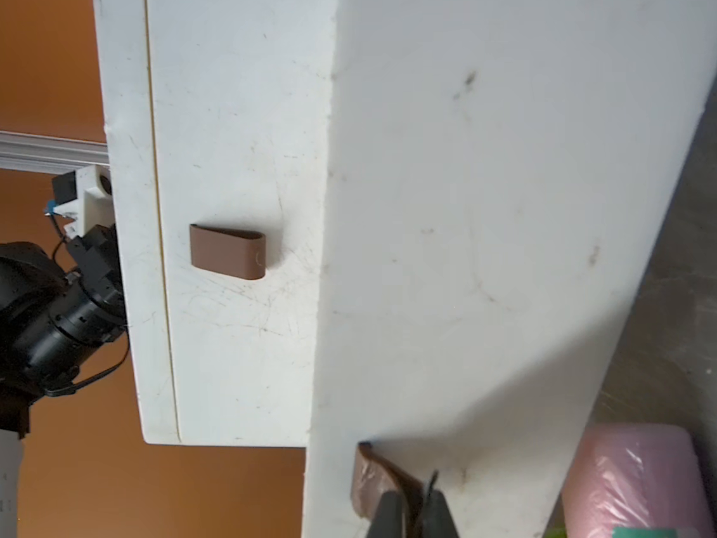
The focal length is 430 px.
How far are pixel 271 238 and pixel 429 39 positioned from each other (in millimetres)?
165

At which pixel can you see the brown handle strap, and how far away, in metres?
(367, 479), 0.103 metres

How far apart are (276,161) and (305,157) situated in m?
0.014

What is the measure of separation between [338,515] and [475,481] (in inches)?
1.47

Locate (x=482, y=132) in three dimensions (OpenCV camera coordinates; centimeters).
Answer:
(2.2, -2.3, 7.4)

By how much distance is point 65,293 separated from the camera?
0.428 m

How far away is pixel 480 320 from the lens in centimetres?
9.0

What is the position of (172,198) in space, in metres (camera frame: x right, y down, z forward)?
(-0.086, -0.031, 0.216)

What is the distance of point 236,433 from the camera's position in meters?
0.271

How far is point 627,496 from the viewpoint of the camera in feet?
0.445

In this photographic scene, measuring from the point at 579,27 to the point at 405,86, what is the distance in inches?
1.17

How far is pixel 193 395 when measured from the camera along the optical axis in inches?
10.19

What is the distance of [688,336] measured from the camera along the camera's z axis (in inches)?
6.24

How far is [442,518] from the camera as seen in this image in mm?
81

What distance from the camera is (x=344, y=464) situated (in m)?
0.108

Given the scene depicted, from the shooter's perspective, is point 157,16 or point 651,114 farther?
point 157,16

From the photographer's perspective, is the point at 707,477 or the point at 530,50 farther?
the point at 707,477

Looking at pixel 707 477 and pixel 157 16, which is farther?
pixel 157 16
